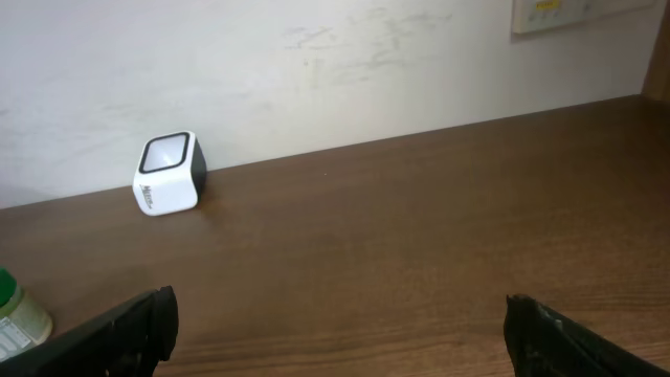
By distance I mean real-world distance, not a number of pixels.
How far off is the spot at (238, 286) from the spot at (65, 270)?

around 26.0 cm

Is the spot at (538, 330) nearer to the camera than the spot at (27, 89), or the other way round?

the spot at (538, 330)

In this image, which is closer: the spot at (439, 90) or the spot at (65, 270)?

the spot at (65, 270)

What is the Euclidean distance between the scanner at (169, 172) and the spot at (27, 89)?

around 30.4 cm

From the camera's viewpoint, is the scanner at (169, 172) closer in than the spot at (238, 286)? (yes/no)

no

